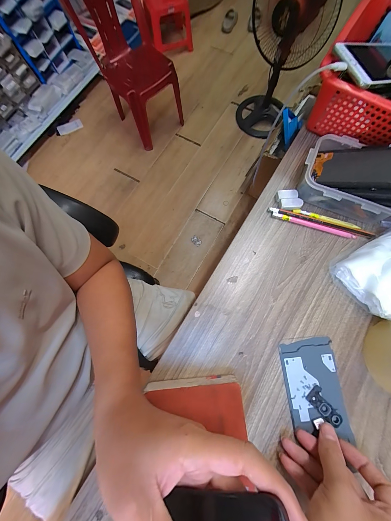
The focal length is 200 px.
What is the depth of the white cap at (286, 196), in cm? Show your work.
Edges: (275, 196), (298, 192)
Actual size across the view ≈ 3.7 cm
Apparent size = √((298 - 275)² + (196 - 192)²) = 23 px
Distance from the camera = focal length × actual size / apparent size = 200 × 3.7 / 23 = 32.2 cm
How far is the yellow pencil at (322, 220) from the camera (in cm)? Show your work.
Edges: (292, 210), (361, 229)
Actual size across the view ≈ 11.1 cm
Apparent size = √((361 - 292)² + (229 - 210)²) = 72 px
Distance from the camera = focal length × actual size / apparent size = 200 × 11.1 / 72 = 30.8 cm
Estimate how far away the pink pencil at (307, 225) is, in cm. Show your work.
Edges: (269, 213), (356, 237)
Actual size across the view ≈ 14.0 cm
Apparent size = √((356 - 269)² + (237 - 213)²) = 90 px
Distance from the camera = focal length × actual size / apparent size = 200 × 14.0 / 90 = 31.1 cm
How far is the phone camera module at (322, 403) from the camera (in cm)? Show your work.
Edges: (310, 390), (340, 425)
Actual size across the view ≈ 5.8 cm
Apparent size = √((340 - 310)² + (425 - 390)²) = 46 px
Distance from the camera = focal length × actual size / apparent size = 200 × 5.8 / 46 = 25.2 cm
